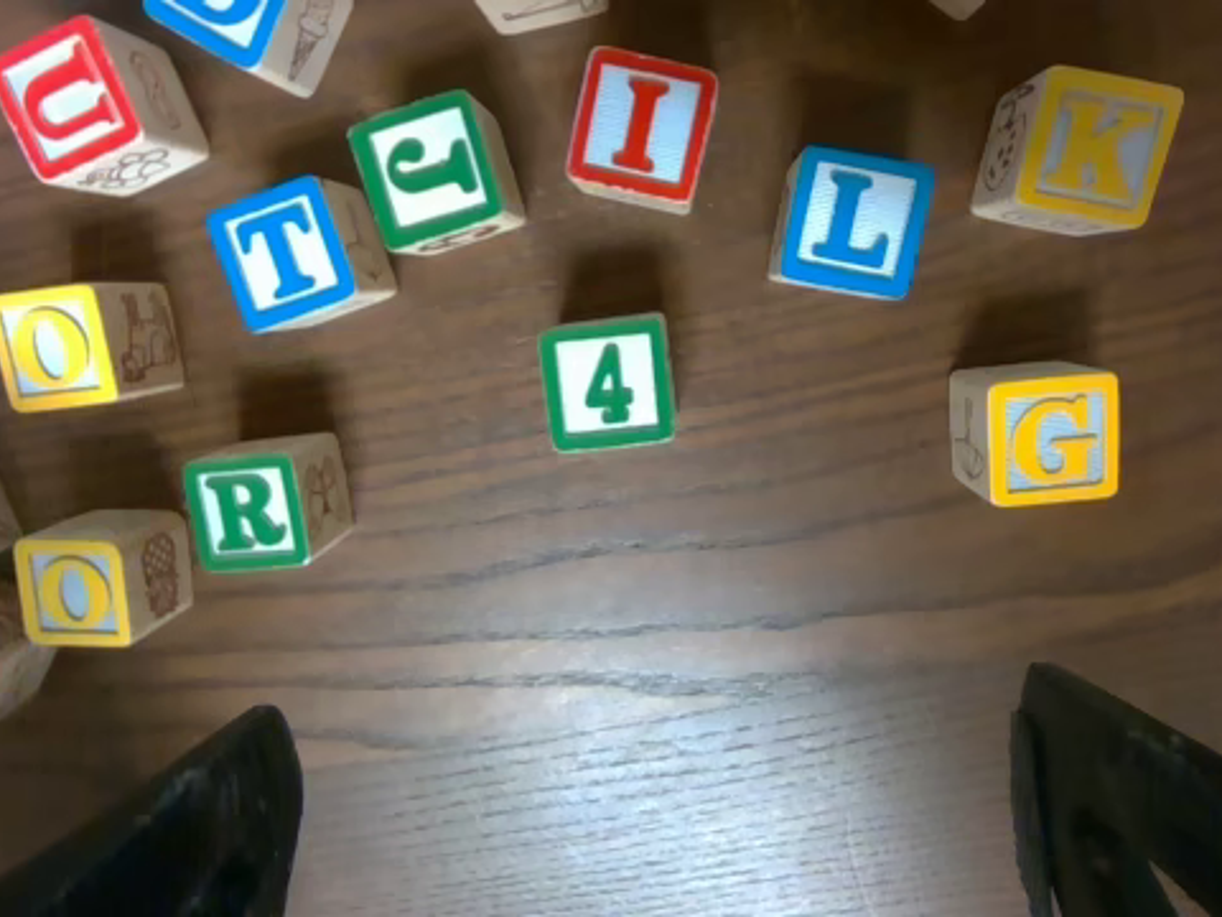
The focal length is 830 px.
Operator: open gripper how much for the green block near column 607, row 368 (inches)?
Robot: 1.2
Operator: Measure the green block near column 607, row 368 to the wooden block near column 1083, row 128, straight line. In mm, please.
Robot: 118
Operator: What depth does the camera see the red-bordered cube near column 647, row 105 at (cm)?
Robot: 18.5
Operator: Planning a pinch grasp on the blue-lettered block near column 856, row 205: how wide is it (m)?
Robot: 0.032
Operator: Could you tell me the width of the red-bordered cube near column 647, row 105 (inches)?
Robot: 1.2
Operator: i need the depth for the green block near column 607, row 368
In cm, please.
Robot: 19.8
